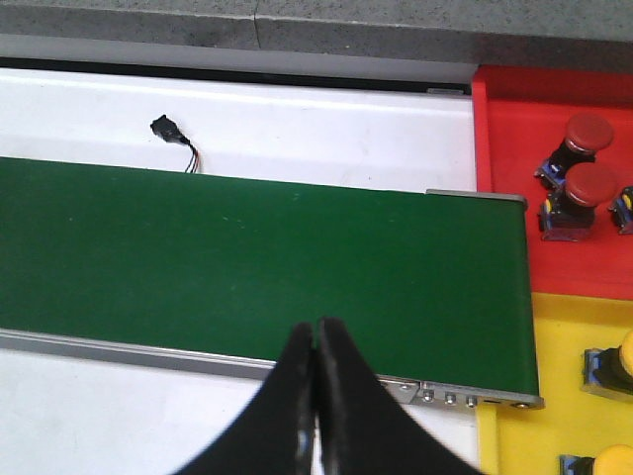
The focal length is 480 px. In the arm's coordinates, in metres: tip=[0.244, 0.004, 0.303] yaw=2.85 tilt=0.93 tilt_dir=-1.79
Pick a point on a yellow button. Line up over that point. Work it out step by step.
Yellow button: at (614, 459)
Where the gripper would land: (358, 468)
Offset right in the picture ≈ 0.151 m
Offset up in the picture ≈ -0.003 m
Picture right, in the arm's axes = (cos(yaw), sin(yaw)) = (cos(2.85), sin(2.85)) = (-0.958, 0.287)
Picture up, in the arm's axes = (-sin(yaw), cos(yaw)) = (-0.287, -0.958)
Move = offset right × picture right + offset up × picture up = 0.151 × (-0.958, 0.287) + (-0.003) × (-0.287, -0.958) = (-0.144, 0.046) m
New position = tip + move = (0.244, 0.004) + (-0.144, 0.046) = (0.100, 0.050) m
Length of the move = √((-0.144)² + 0.046²) = 0.151 m
Lined up already (within 0.02 m)? 0.151 ≥ 0.02, so no
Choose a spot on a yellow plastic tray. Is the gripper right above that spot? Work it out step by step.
Yellow plastic tray: at (579, 423)
Where the gripper would land: (358, 468)
Offset right in the picture ≈ 0.163 m
Offset up in the picture ≈ 0.030 m
Picture right, in the arm's axes = (cos(yaw), sin(yaw)) = (cos(2.85), sin(2.85)) = (-0.958, 0.287)
Picture up, in the arm's axes = (-sin(yaw), cos(yaw)) = (-0.287, -0.958)
Move = offset right × picture right + offset up × picture up = 0.163 × (-0.958, 0.287) + 0.030 × (-0.287, -0.958) = (-0.165, 0.018) m
New position = tip + move = (0.244, 0.004) + (-0.165, 0.018) = (0.079, 0.022) m
Length of the move = √((-0.165)² + 0.018²) = 0.166 m
Lined up (within 0.02 m)? 0.166 ≥ 0.02, so no
